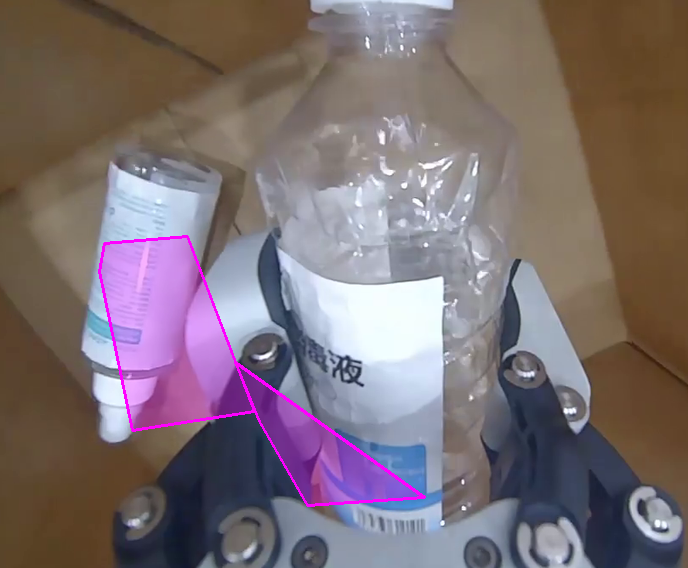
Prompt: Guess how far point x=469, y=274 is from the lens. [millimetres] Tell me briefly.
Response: I'd say 91 millimetres.

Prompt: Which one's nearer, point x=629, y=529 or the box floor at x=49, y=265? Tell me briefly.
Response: That's point x=629, y=529.

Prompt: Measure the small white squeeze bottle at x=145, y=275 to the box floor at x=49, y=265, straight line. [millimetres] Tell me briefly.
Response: Estimated: 82 millimetres.

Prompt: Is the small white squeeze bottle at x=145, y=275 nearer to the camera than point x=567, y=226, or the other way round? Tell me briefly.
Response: It's the small white squeeze bottle at x=145, y=275.

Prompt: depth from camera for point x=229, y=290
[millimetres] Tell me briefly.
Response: 107 millimetres, roughly.

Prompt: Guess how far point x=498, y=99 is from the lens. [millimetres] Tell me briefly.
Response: Depth: 199 millimetres.

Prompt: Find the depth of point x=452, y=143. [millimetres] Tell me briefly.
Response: Point x=452, y=143 sits about 82 millimetres away.

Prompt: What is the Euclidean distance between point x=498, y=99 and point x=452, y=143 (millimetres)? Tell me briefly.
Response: It's about 146 millimetres.

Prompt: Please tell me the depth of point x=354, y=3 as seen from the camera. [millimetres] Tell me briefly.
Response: The camera is 83 millimetres from point x=354, y=3.

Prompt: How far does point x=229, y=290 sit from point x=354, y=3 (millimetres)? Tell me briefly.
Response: Around 72 millimetres, point to point.

